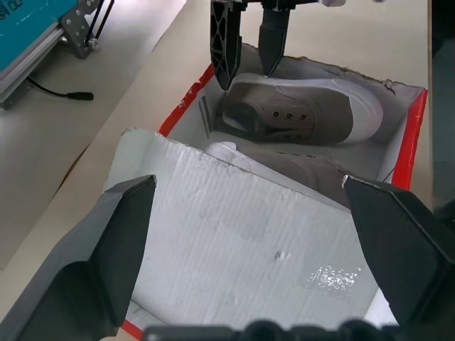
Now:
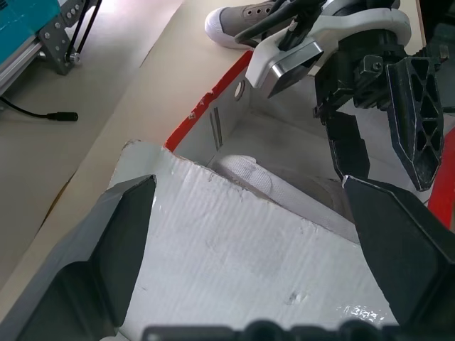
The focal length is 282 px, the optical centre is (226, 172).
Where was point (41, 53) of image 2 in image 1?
[63, 38]
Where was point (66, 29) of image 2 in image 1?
[85, 16]
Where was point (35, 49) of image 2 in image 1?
[57, 34]
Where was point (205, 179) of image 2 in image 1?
[196, 158]
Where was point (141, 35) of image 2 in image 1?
[156, 22]
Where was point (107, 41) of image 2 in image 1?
[124, 27]
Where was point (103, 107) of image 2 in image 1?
[117, 90]
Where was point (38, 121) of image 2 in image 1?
[58, 101]
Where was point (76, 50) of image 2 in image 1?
[94, 36]
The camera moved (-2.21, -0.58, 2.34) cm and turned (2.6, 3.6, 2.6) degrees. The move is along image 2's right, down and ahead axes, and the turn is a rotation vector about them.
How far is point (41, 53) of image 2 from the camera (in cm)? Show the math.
Match in image 1: (63, 38)
Lens distortion: small
Without the rotation = (63, 38) rotated by (-2.6, -3.6, -2.6) degrees = (36, 56)
Parallax in x = 36 − 41 = -5 px, too small to triangulate
Depth ≈ 36.1 cm
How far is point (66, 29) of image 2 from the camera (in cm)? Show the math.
Match in image 1: (85, 16)
Lens distortion: small
Without the rotation = (85, 16) rotated by (-2.6, -3.6, -2.6) degrees = (59, 34)
Parallax in x = 59 − 66 = -7 px, too small to triangulate
Depth ≈ 37.8 cm
